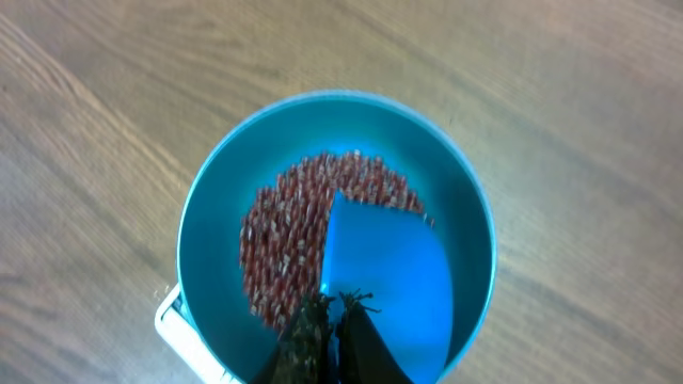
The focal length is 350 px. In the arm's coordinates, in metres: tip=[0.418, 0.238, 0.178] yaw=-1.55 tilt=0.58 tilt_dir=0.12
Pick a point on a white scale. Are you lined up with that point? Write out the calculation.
White scale: at (178, 334)
Going straight down, the gripper lands at: (353, 267)
Error right in the picture ≈ -0.136 m
Error up in the picture ≈ -0.052 m
Picture right, in the arm's axes = (cos(yaw), sin(yaw)) = (cos(-1.55), sin(-1.55)) = (0.021, -1.000)
Picture up, in the arm's axes = (-sin(yaw), cos(yaw)) = (1.000, 0.021)
Move = error right × picture right + error up × picture up = -0.136 × (0.021, -1.000) + (-0.052) × (1.000, 0.021) = (-0.055, 0.135) m
New position = tip + move = (0.418, 0.238) + (-0.055, 0.135) = (0.363, 0.373) m
Length of the move = √((-0.055)² + 0.135²) = 0.146 m
Lined up (within 0.02 m)? 0.146 ≥ 0.02, so no
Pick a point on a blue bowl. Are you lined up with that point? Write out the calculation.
Blue bowl: at (335, 122)
Going straight down, the gripper lands at: (353, 267)
Error right in the picture ≈ -0.010 m
Error up in the picture ≈ 0.094 m
Picture right, in the arm's axes = (cos(yaw), sin(yaw)) = (cos(-1.55), sin(-1.55)) = (0.021, -1.000)
Picture up, in the arm's axes = (-sin(yaw), cos(yaw)) = (1.000, 0.021)
Move = error right × picture right + error up × picture up = -0.010 × (0.021, -1.000) + 0.094 × (1.000, 0.021) = (0.094, 0.012) m
New position = tip + move = (0.418, 0.238) + (0.094, 0.012) = (0.512, 0.250) m
Length of the move = √(0.094² + 0.012²) = 0.095 m
Lined up (within 0.02 m)? 0.095 ≥ 0.02, so no
